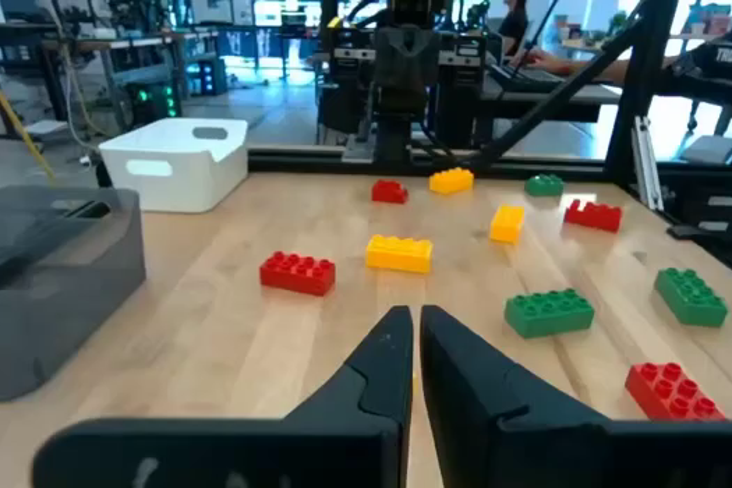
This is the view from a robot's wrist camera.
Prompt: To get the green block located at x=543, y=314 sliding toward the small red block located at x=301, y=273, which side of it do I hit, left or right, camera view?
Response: Right

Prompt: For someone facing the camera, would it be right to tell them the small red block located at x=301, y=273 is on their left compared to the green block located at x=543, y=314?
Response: No

